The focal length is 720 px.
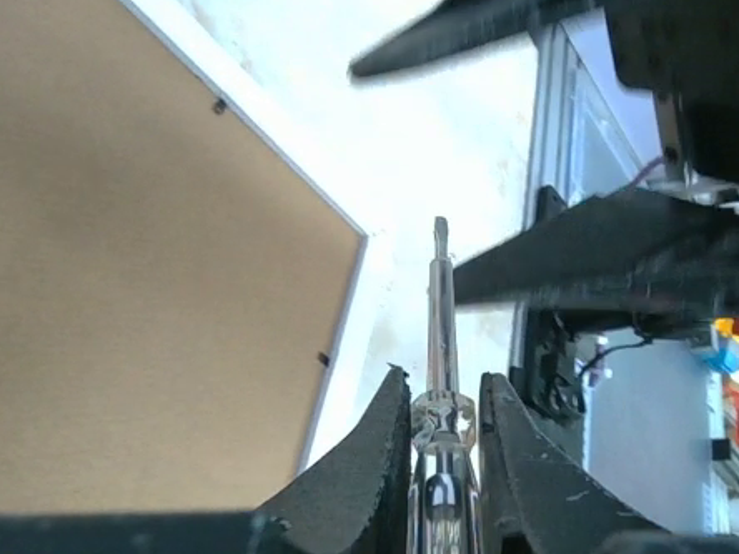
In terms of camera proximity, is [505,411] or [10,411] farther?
[10,411]

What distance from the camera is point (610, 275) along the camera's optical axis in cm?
17.7

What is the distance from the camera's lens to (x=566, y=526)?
7.4 cm

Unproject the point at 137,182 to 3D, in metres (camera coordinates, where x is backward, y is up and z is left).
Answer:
(-0.273, 0.034, 0.083)

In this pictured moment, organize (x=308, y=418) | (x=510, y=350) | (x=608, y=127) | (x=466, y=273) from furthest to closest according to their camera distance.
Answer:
1. (x=608, y=127)
2. (x=510, y=350)
3. (x=308, y=418)
4. (x=466, y=273)

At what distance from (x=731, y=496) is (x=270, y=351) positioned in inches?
33.61

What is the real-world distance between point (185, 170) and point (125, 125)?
28mm

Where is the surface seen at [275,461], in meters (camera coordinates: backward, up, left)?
(-0.302, -0.077, 0.038)

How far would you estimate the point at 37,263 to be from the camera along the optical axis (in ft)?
0.79

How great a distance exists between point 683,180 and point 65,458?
8.26 inches

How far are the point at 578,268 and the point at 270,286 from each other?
165 millimetres

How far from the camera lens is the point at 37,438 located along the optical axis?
0.755 ft

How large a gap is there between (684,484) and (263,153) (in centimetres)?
67.0

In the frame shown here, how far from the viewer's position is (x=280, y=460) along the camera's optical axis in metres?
0.30

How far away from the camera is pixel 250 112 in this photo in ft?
1.06

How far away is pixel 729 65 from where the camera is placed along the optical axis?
167mm

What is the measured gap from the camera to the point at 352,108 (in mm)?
421

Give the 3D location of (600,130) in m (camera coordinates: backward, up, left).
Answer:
(-0.761, 0.159, -0.251)

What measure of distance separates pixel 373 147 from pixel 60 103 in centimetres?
20.7

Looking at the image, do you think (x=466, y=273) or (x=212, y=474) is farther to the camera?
(x=212, y=474)

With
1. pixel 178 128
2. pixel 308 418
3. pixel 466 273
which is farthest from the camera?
pixel 308 418

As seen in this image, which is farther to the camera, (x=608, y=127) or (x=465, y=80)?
(x=608, y=127)

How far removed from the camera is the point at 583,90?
2.448 ft
